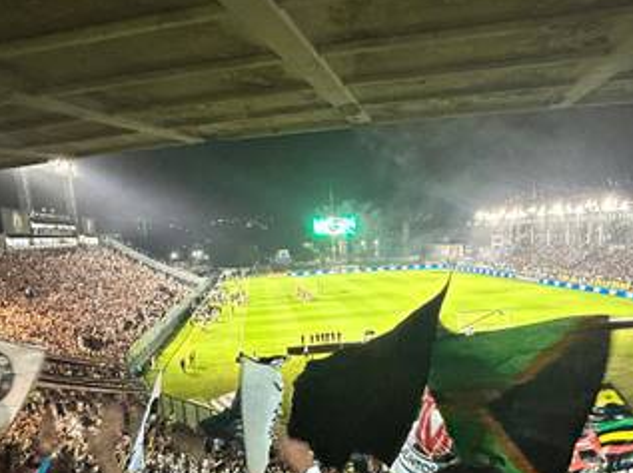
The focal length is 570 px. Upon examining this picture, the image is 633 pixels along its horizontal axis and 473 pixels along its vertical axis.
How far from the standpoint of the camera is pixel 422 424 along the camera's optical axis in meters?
7.94

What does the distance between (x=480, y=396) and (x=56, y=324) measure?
26991 millimetres

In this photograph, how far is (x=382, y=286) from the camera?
203ft

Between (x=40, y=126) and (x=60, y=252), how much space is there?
49062mm

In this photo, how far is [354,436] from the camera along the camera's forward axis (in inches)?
209

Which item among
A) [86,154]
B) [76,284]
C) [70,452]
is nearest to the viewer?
[86,154]

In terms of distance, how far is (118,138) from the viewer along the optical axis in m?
7.02

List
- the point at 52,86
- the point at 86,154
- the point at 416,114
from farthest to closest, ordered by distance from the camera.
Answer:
the point at 86,154, the point at 416,114, the point at 52,86

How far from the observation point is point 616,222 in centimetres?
7328

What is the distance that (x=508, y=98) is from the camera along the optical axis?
5.79m

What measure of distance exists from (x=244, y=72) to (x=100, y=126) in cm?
239

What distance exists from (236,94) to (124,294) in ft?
133

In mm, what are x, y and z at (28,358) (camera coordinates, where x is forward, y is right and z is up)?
(9346, -4709, -2039)

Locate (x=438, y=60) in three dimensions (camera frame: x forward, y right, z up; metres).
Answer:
(4.74, 0.98, 1.37)

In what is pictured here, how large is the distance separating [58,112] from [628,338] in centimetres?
3133

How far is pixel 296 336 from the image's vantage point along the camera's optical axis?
116 feet

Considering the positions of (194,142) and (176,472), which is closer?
(194,142)

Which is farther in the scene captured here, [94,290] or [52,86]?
[94,290]

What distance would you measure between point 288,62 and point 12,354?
768 cm

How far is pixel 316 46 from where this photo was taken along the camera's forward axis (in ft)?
14.1

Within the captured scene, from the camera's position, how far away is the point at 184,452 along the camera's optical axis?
12282 millimetres

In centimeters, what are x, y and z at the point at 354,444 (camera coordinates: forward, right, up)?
(529, 37, -202)
